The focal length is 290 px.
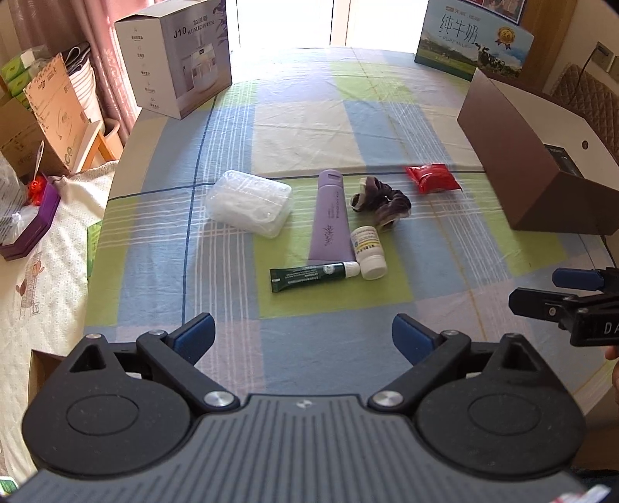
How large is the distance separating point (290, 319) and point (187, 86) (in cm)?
38.1

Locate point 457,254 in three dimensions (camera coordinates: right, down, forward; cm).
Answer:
(17.8, 1.0, 29.9)

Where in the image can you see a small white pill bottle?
(368, 252)

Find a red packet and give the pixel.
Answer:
(432, 177)

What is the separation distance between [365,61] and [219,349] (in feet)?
2.101

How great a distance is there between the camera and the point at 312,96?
1.483 feet

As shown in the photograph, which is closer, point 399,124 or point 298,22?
point 399,124

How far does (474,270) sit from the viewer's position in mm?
288

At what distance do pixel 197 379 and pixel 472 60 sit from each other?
79.3cm

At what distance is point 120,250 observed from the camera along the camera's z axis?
0.285m

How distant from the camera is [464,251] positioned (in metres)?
0.301

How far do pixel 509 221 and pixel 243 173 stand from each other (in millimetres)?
359

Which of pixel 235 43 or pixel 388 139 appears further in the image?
pixel 235 43

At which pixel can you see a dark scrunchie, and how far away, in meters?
(382,202), 0.295 meters

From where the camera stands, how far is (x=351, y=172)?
1.173ft

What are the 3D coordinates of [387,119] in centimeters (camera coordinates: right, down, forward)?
(13.7, -20.8, 42.8)

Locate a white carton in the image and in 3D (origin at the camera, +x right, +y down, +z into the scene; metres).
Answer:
(174, 54), at (-0.185, -0.274, 0.315)

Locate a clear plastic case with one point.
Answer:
(248, 202)

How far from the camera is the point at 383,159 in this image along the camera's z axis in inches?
14.73

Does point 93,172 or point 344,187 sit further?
point 93,172

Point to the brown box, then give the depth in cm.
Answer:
[518, 170], 29.7 cm

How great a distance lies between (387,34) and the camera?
1.399 metres

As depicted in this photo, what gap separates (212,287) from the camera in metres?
0.270
